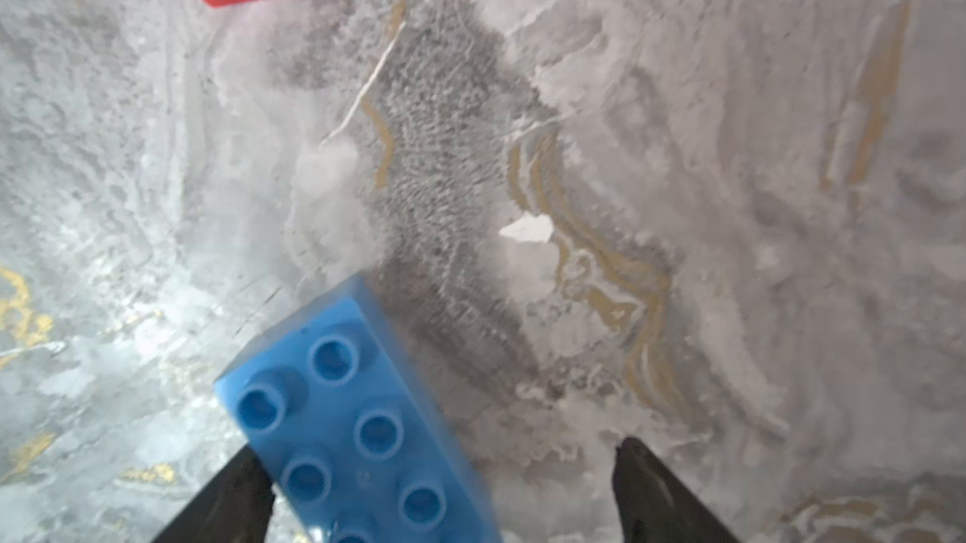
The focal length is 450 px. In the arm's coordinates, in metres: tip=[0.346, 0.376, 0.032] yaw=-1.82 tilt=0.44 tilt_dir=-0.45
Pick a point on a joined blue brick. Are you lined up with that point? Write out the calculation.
Joined blue brick: pixel (321, 391)
Going straight down, the gripper lands at: (448, 467)
Error right in the picture ~ -0.024 m
Error up in the picture ~ 0.022 m
Picture right, in the arm's axes = (cos(yaw), sin(yaw)) = (cos(-1.82), sin(-1.82)) = (-0.247, -0.969)
Picture up, in the arm's axes = (-sin(yaw), cos(yaw)) = (0.969, -0.247)
Move = error right * picture right + error up * picture up = -0.024 * (-0.247, -0.969) + 0.022 * (0.969, -0.247) = (0.027, 0.018) m
New position = tip + move = (0.346, 0.376) + (0.027, 0.018) = (0.373, 0.394) m
Length of the move = sqrt(0.027**2 + 0.018**2) = 0.032 m
Lined up (within 0.02 m)? 0.032 >= 0.02, so no
